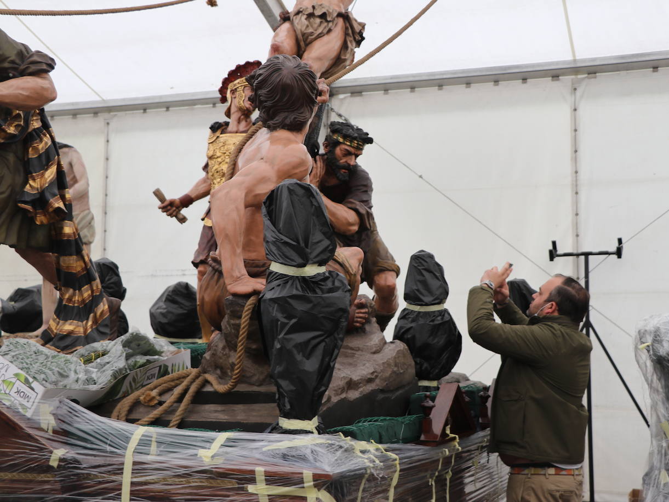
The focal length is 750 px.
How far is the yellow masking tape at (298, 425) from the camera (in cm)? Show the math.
Endpoints: (277, 426), (320, 425)
Actual span ≈ 12.3 cm
Apparent span = √((320 - 277)² + (426 - 425)²) = 43 px
Distance from the camera = focal length × actual span / apparent span = 750 × 12.3 / 43 = 214.5 cm
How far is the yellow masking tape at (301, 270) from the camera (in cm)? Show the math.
Endpoints: (269, 268), (325, 271)
Actual span ≈ 16.4 cm
Apparent span = √((325 - 269)² + (271 - 268)²) = 56 px
Distance from the camera = focal length × actual span / apparent span = 750 × 16.4 / 56 = 219.6 cm
